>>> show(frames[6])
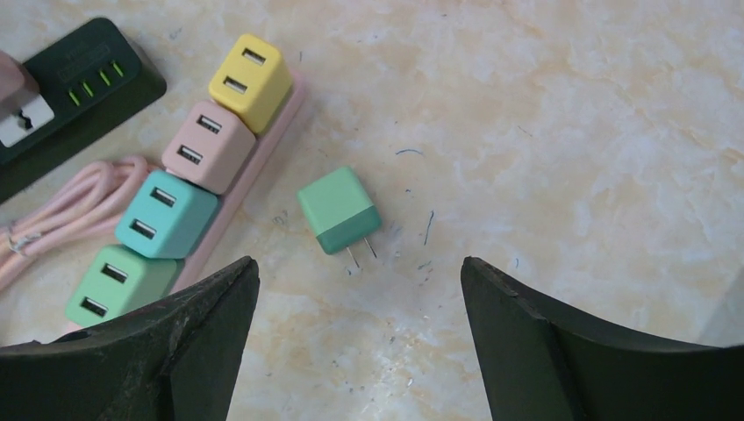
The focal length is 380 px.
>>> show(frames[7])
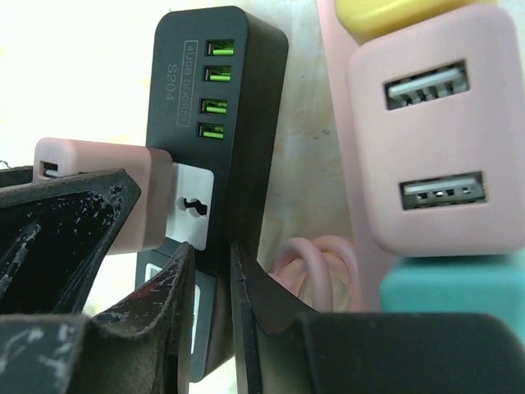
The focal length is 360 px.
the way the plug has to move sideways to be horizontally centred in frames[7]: left.
